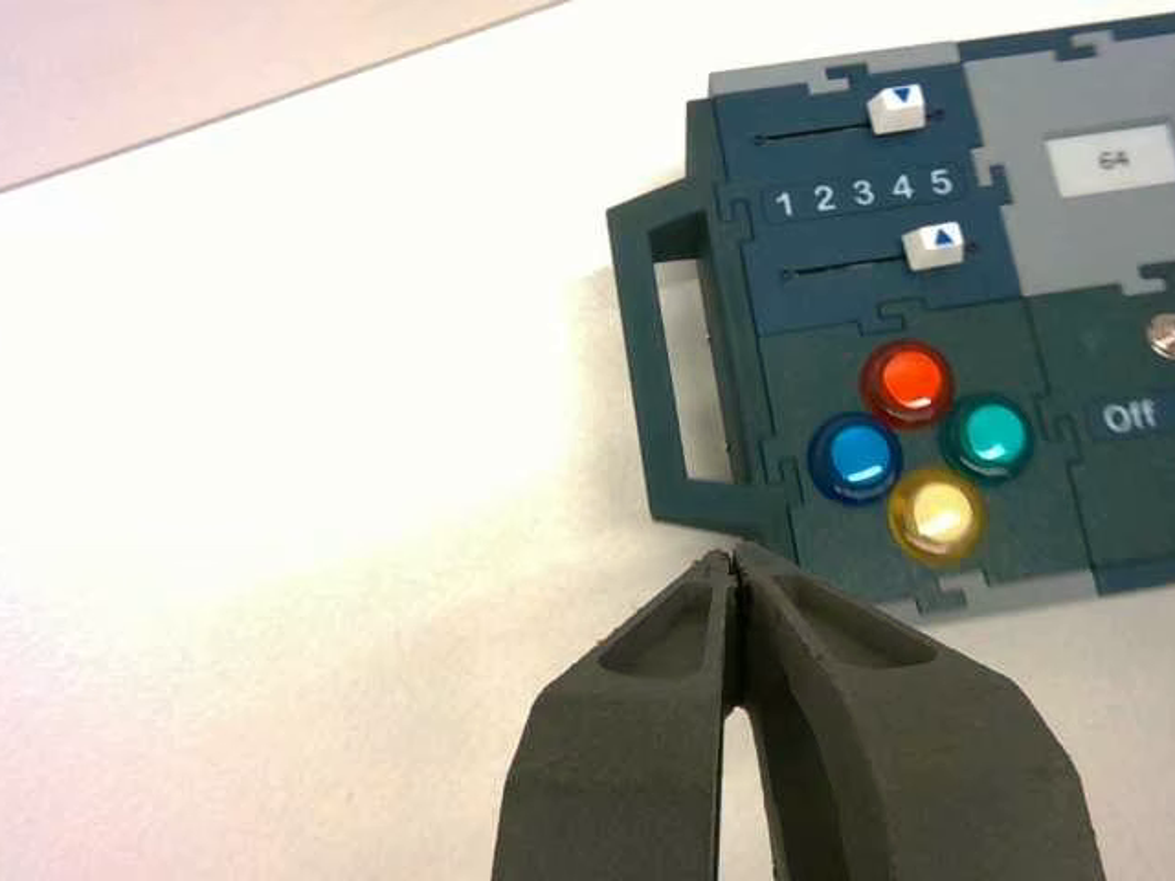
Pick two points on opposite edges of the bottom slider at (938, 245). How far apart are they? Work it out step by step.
Real size ≈ 2.1 cm
Edges: (903, 252), (964, 241)
Size in pixels = √((964 - 903)² + (252 - 241)²) = 62 px
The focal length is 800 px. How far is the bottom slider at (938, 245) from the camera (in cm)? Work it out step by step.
Depth = focal length · real size / size in pixels = 800 · 2.1 / 62 = 27.1 cm
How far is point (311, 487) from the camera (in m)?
0.366
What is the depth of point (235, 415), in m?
0.374
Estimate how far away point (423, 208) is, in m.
0.397
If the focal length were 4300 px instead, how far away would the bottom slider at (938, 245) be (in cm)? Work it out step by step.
Depth = focal length · real size / size in pixels = 4300 · 2.1 / 62 = 145.6 cm
